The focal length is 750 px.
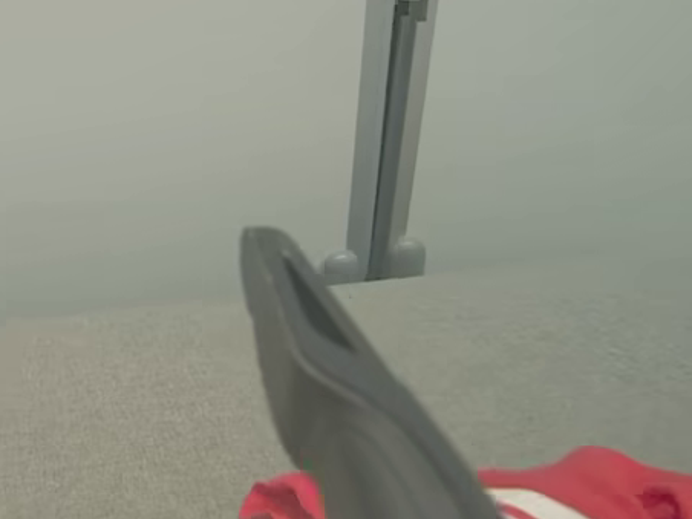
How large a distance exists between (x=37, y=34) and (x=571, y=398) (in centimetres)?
47.8

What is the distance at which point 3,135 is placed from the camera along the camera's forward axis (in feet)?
2.015

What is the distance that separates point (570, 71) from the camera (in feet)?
2.774

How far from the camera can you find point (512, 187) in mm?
889

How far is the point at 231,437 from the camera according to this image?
0.345 m

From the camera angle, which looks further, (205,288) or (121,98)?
(205,288)

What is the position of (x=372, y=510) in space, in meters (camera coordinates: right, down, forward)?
(0.002, 0.023, 0.074)

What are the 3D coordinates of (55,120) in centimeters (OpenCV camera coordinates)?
(-25.2, -12.4, 63.0)

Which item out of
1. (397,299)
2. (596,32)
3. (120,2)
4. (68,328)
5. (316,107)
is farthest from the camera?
(596,32)

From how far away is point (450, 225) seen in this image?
88.5 cm

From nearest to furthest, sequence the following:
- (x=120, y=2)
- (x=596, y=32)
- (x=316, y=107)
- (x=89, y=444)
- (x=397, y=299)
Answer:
(x=89, y=444) < (x=397, y=299) < (x=120, y=2) < (x=316, y=107) < (x=596, y=32)

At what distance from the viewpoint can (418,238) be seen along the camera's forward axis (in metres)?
0.875

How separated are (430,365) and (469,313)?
0.067 metres

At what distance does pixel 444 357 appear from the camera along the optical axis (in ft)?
1.393

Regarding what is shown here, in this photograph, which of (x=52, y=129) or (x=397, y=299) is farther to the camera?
(x=52, y=129)

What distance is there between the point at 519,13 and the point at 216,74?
0.306m

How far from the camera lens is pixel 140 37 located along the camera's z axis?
24.95 inches

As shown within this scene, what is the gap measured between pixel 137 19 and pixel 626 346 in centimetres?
43.9

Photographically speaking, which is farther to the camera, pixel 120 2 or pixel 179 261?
pixel 179 261

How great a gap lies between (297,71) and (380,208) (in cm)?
19.0

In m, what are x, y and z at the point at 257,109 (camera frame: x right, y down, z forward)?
(-0.080, -0.142, 0.714)

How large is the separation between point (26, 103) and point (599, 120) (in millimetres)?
595

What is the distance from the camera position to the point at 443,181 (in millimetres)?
853
